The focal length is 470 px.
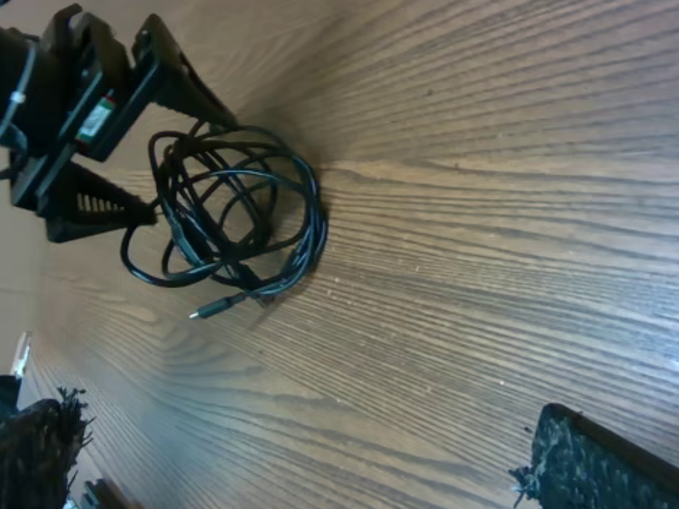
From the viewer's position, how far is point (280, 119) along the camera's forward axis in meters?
0.402

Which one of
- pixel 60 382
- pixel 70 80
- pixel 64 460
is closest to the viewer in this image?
pixel 64 460

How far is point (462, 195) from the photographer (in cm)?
27.4

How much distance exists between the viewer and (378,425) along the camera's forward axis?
0.287m

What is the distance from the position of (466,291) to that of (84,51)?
244 millimetres

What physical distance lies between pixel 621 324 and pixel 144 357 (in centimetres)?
45.2

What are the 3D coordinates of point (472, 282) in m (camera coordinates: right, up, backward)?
(0.072, -0.015, -0.262)

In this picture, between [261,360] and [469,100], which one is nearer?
[469,100]

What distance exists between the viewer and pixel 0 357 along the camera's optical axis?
0.780 meters

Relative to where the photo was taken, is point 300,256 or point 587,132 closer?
point 587,132

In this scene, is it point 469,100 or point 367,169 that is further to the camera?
point 367,169

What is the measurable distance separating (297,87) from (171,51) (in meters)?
0.160

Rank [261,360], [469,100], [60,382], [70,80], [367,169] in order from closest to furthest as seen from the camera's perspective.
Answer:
[70,80] → [469,100] → [367,169] → [261,360] → [60,382]

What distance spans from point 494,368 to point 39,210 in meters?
0.277

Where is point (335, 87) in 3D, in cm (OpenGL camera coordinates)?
(-0.4, 12.9, -36.2)

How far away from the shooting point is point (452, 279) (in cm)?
27.0

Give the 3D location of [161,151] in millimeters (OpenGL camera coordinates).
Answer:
(-215, 125, -554)

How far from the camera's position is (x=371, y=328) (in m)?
0.302

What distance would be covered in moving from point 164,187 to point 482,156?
0.203 metres

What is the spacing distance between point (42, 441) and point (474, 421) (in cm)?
21.6

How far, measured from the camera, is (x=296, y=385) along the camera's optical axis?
33.9 centimetres

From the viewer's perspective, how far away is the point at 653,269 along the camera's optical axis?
8.17 inches

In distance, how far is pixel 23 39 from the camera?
22.3 centimetres
